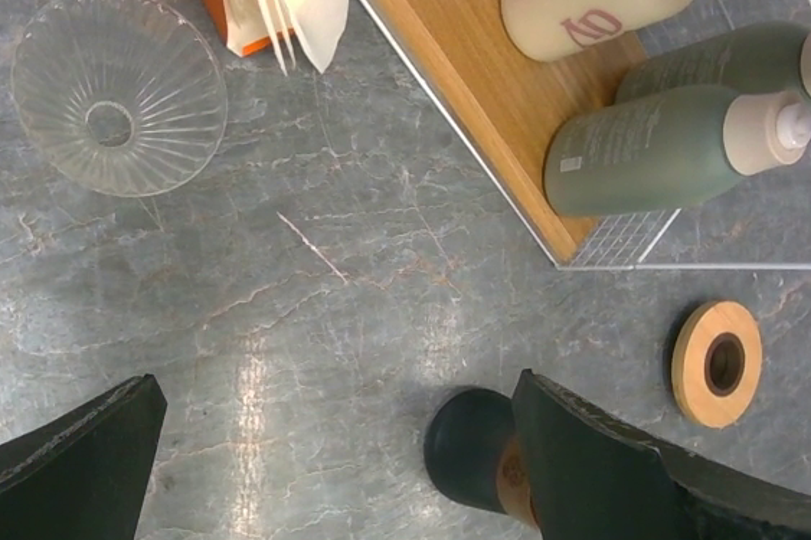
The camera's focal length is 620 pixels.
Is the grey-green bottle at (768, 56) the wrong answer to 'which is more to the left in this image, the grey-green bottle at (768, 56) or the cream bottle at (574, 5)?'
yes
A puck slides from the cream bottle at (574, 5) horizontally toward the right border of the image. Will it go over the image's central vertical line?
no
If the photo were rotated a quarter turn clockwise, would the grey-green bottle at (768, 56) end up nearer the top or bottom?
bottom
